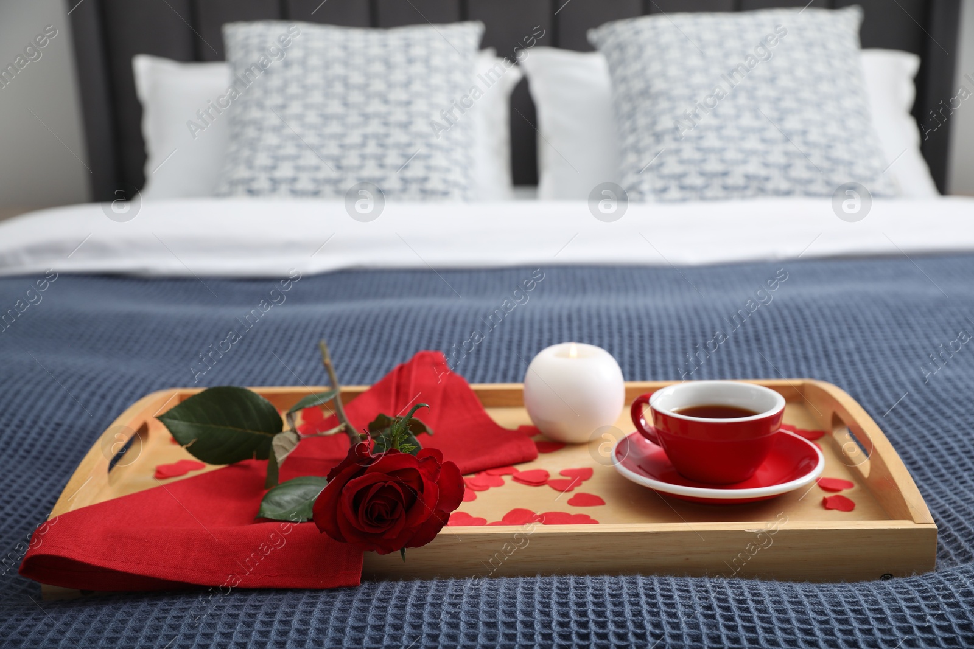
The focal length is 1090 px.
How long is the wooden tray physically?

Looks like 20.6 inches.

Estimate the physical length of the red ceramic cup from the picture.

It's 3.7 inches long.

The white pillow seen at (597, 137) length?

close to 26.8 inches

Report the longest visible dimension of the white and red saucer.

Roughly 5.5 inches.

